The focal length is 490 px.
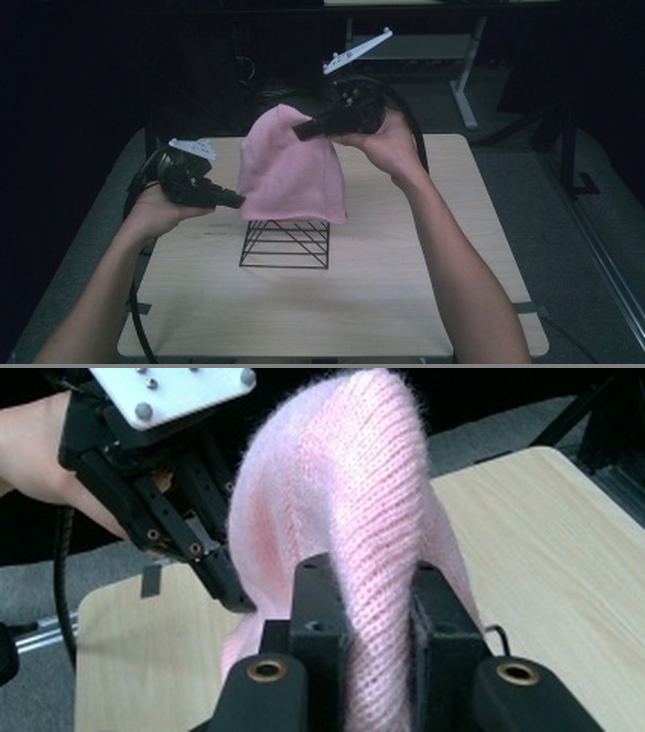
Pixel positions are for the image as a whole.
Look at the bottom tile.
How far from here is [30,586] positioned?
145.0cm

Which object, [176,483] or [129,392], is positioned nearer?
[129,392]

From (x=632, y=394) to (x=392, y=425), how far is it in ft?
5.22

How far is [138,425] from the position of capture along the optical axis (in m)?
0.18

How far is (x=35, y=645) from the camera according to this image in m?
1.30

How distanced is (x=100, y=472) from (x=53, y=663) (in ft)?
4.09

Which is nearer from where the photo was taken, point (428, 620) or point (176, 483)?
point (428, 620)

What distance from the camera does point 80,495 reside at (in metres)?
0.25

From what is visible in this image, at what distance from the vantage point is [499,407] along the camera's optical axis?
1399 mm

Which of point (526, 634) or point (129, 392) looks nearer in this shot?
point (129, 392)

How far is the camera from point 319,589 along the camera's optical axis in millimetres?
89

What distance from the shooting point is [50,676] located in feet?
4.05

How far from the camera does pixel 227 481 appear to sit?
26.1 cm

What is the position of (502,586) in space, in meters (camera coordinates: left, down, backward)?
(-0.178, 0.037, -0.487)

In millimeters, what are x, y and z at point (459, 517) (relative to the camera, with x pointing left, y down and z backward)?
(-154, -37, -554)

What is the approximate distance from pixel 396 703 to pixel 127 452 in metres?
0.19

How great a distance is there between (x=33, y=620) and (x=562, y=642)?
1394 mm
